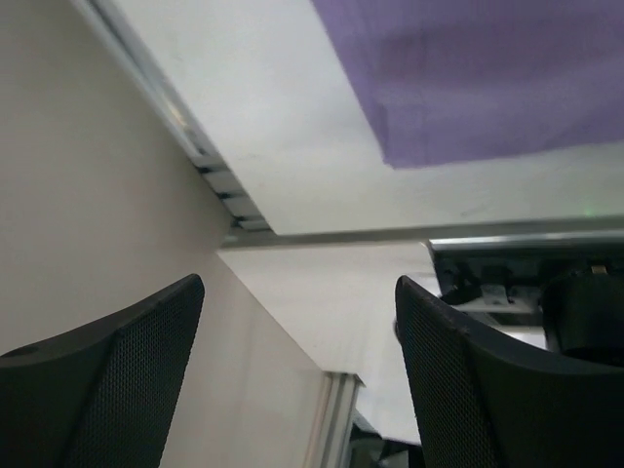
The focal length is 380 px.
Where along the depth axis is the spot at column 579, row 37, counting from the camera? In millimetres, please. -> 155 millimetres
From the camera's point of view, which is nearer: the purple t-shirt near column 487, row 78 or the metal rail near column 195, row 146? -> The purple t-shirt
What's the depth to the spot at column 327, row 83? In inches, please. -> 8.0 inches
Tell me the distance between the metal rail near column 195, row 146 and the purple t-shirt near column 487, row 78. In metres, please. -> 0.208 metres
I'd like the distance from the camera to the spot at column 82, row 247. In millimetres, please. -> 251 millimetres
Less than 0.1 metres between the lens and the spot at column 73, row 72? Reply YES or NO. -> NO
